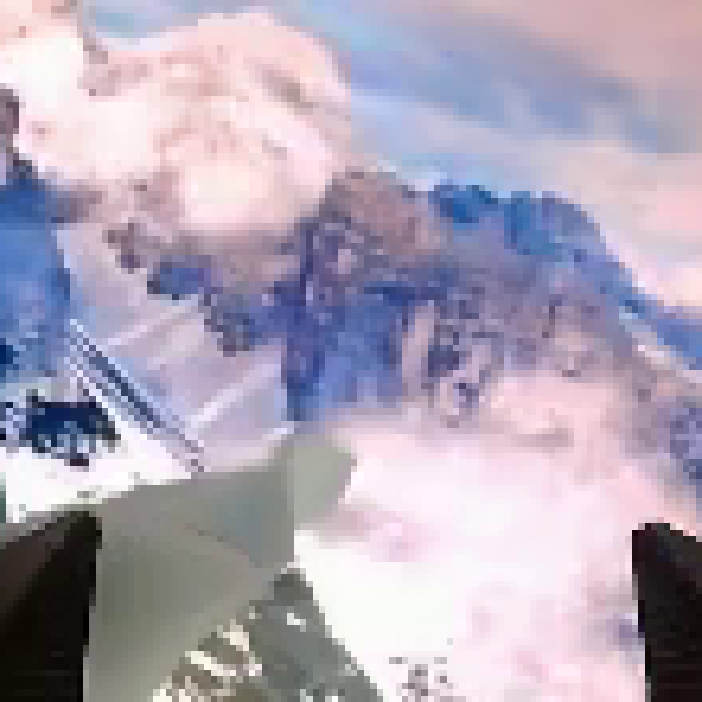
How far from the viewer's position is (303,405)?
0.578m

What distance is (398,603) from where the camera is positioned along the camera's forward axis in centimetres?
57.2

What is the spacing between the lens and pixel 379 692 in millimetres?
559

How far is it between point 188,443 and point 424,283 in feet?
0.425

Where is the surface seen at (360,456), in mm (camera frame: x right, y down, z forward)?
(4, 42, 584)

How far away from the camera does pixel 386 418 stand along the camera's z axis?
59.4 centimetres

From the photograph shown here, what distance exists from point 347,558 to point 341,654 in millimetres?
37

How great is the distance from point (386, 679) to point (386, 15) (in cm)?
28.4

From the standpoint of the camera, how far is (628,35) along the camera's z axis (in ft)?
2.305

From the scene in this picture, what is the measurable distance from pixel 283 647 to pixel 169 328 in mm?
128

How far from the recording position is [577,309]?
0.650 meters

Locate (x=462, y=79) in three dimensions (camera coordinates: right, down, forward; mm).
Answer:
(49, -121, 653)

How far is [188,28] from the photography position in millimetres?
595

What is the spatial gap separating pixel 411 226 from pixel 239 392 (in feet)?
0.367

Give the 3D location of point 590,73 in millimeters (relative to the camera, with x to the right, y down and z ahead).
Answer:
(111, -129, 686)

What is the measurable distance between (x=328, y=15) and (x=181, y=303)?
0.495 feet

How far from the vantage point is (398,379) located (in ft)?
1.972

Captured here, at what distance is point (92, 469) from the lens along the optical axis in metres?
0.532
